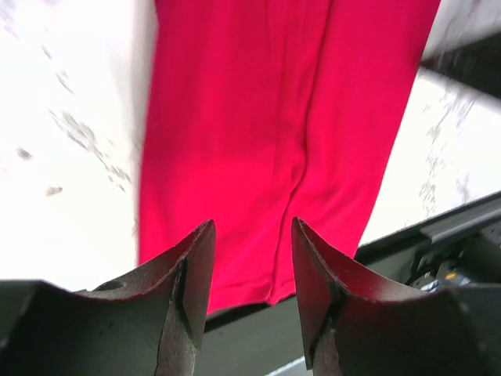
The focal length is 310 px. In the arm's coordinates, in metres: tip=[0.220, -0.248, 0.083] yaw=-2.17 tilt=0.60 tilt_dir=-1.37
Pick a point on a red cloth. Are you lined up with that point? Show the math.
Red cloth: at (279, 98)
Going straight down, the gripper lands at: (207, 174)
Offset right in the picture ≈ 0.053 m
Offset up in the picture ≈ 0.047 m
Picture right, in the arm's axes = (cos(yaw), sin(yaw)) = (cos(-2.17), sin(-2.17)) = (-0.564, -0.826)
Picture up, in the arm's axes = (-sin(yaw), cos(yaw)) = (0.826, -0.564)
Move = offset right * picture right + offset up * picture up = 0.053 * (-0.564, -0.826) + 0.047 * (0.826, -0.564) = (0.009, -0.070) m
Target = tip + move = (0.220, -0.248) + (0.009, -0.070) = (0.229, -0.318) m
Distance to move = sqrt(0.009^2 + (-0.070)^2) = 0.071 m
Lined up (within 0.02 m)? 0.071 >= 0.02, so no
